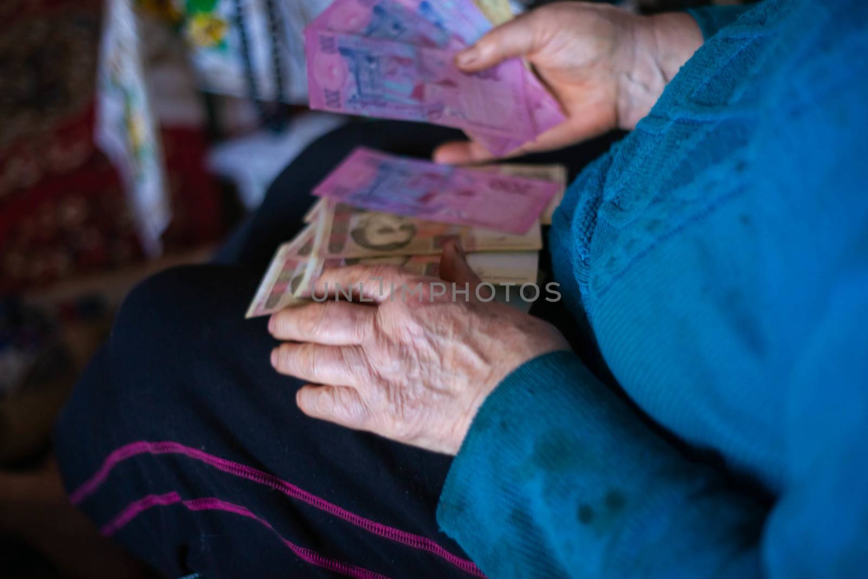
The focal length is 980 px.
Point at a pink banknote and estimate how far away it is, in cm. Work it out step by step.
Position in the image: (436, 191)
Edge pixels: (327, 177), (546, 205)
Size in the image = √((546 − 327)² + (205 − 177)²) = 221 px
Physical size ≈ 12.5 cm
Depth = focal length × physical size / size in the image = 980 × 12.5 / 221 = 55.4 cm
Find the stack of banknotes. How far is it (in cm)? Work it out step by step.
Position in the image: (416, 221)
Edge pixels: (278, 250), (562, 195)
Size in the image = √((562 − 278)² + (250 − 195)²) = 289 px
Physical size ≈ 15.8 cm
Depth = focal length × physical size / size in the image = 980 × 15.8 / 289 = 53.6 cm
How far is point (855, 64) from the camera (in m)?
0.32
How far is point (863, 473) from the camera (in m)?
0.30
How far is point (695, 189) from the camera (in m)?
0.35
